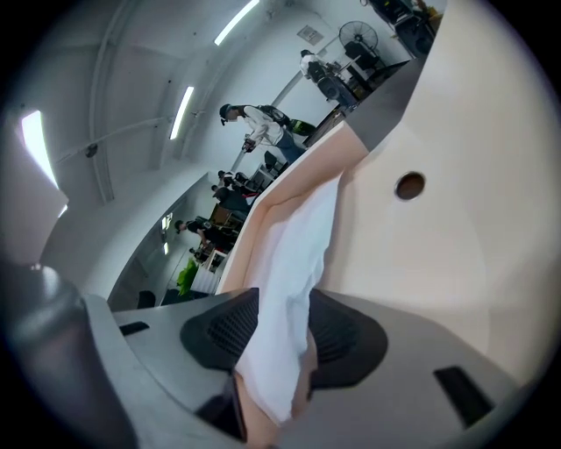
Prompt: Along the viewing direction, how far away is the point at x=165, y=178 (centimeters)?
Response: approximately 288.1 centimeters

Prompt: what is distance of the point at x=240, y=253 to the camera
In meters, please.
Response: approximately 0.204 meters

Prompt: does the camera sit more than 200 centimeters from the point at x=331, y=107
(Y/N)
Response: Y

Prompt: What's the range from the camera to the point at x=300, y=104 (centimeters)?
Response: approximately 283.1 centimeters

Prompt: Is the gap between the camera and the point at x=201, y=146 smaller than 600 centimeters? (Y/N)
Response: Y

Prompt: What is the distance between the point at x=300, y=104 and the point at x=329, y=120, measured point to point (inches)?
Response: approximately 35.5 inches

